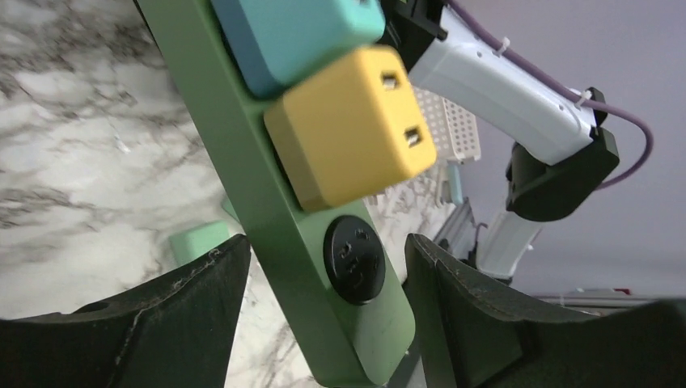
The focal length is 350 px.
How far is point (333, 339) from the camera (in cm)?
12.7
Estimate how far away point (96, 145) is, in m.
0.248
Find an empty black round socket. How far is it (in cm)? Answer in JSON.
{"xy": [353, 248], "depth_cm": 13.5}
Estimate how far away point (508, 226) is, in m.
0.457
